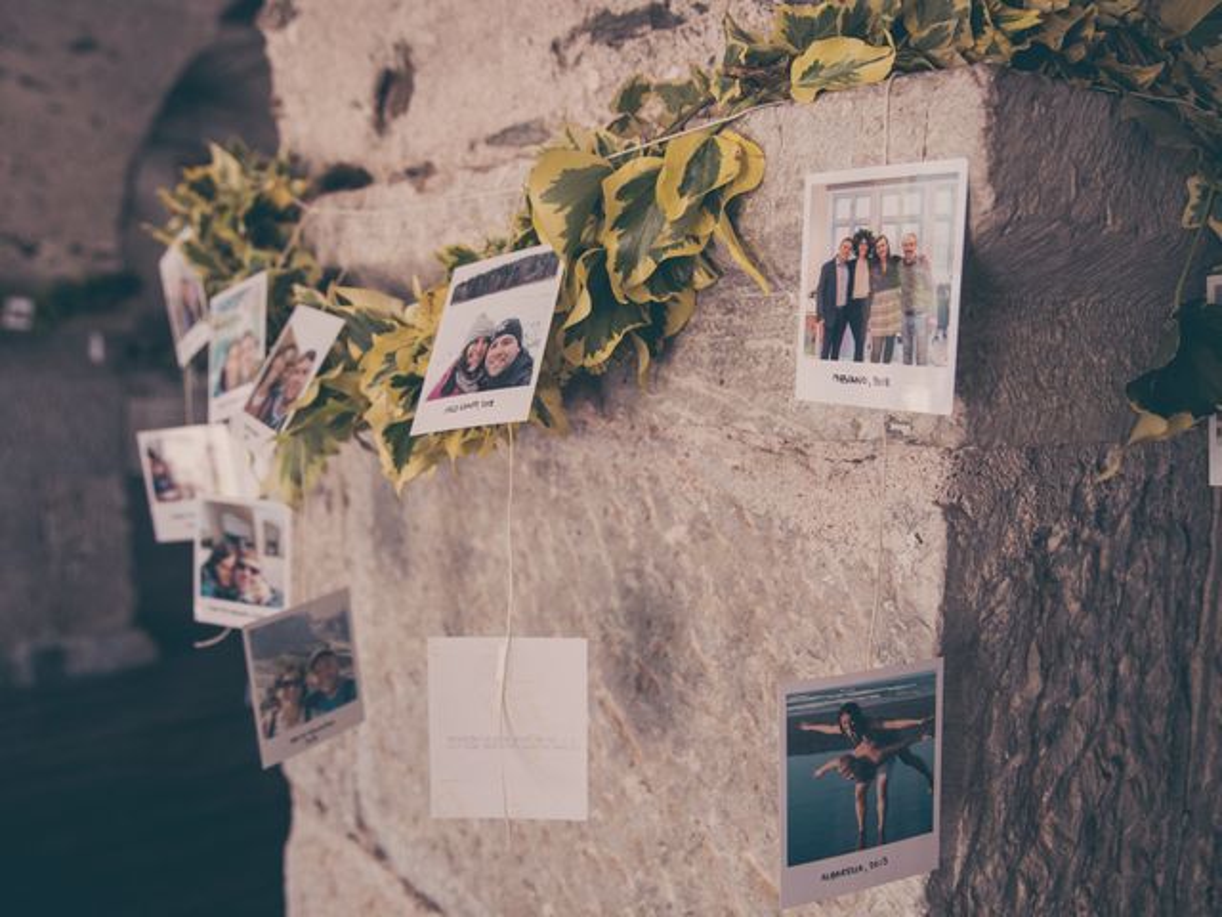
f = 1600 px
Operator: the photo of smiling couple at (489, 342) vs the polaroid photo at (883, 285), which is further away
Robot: The photo of smiling couple
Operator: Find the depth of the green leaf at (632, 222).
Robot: Approximately 761 mm
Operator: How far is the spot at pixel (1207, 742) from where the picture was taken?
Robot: Approximately 896 mm
